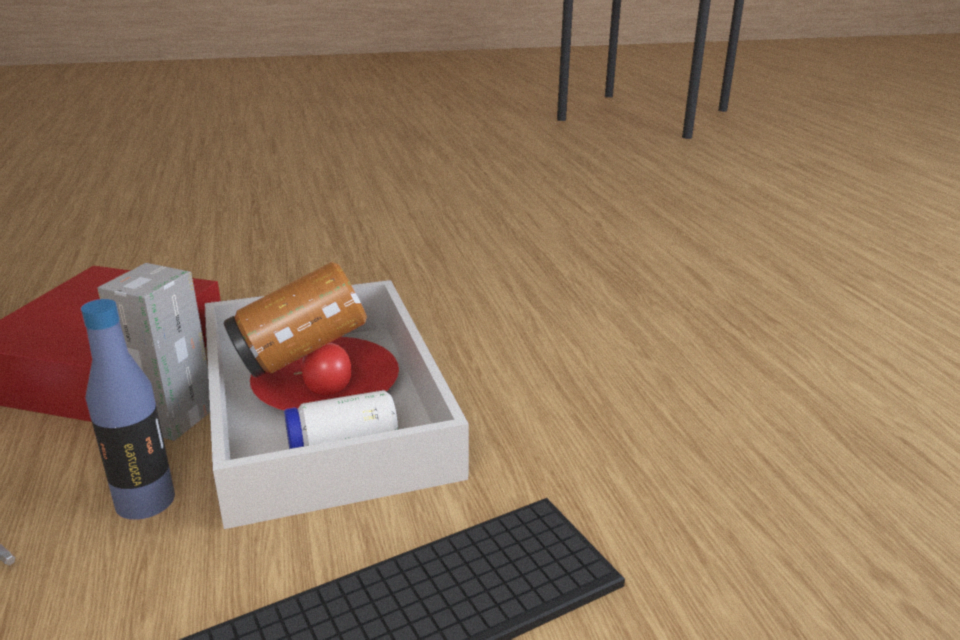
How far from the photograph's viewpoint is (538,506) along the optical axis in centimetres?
81.3

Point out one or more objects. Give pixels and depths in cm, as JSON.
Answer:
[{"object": "box", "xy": [164, 341], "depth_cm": 88.6}, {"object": "bottle", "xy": [125, 419], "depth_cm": 76.0}]

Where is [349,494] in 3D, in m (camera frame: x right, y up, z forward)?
(-0.138, -0.184, 0.834)

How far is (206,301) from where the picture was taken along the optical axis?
111.5cm

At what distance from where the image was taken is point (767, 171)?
6.272 ft

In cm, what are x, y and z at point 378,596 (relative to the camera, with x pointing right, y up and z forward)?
(-9.1, -24.7, 70.5)

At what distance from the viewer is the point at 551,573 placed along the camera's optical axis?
731 mm

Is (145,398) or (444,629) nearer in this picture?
(444,629)

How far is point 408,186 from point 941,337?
1.093 meters

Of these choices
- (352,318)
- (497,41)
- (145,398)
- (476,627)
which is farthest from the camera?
(497,41)

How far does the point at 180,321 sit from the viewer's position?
0.905 meters

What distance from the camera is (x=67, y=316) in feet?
3.396

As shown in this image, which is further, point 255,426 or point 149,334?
point 255,426

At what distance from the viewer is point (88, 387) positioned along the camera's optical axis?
0.757 meters

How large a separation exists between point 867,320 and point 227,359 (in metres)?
0.960

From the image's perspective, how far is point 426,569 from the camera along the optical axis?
0.734 meters

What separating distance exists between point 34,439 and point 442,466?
49.2 cm

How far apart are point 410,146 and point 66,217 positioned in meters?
0.850
